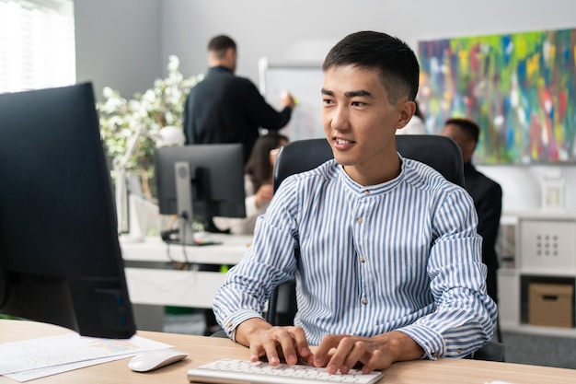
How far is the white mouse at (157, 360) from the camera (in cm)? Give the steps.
Edge pixels: (128, 368), (185, 353)
True span ≈ 9.2 cm
Span in the image = √((185 − 128)² + (368 − 353)²) = 59 px
Focal length ≈ 720 px
Distance = focal length × true span ÷ span in the image = 720 × 9.2 ÷ 59 = 112.3 cm
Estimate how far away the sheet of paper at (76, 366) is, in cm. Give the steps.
Edge pixels: (11, 379), (135, 354)
True span ≈ 19.8 cm
Span in the image = √((135 − 11)² + (379 − 354)²) = 126 px
Distance = focal length × true span ÷ span in the image = 720 × 19.8 ÷ 126 = 113.1 cm
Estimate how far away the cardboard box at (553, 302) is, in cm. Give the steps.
Edge pixels: (528, 305), (573, 305)
True span ≈ 27.5 cm
Span in the image = 573 − 528 = 45 px
Distance = focal length × true span ÷ span in the image = 720 × 27.5 ÷ 45 = 440.0 cm
